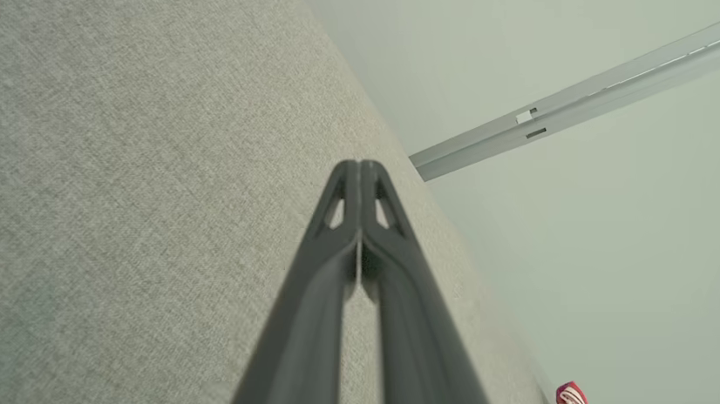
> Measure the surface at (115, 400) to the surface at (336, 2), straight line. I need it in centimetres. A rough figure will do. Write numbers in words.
Sixty-six centimetres.
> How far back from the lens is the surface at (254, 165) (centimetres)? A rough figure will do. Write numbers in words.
Twenty-four centimetres.
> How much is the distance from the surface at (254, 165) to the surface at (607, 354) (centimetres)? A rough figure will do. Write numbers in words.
One hundred eleven centimetres.
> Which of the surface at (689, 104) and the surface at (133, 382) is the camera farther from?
The surface at (689, 104).
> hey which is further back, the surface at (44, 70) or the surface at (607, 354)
The surface at (607, 354).
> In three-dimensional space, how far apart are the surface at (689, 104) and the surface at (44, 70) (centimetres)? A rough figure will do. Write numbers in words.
Eighty-six centimetres.
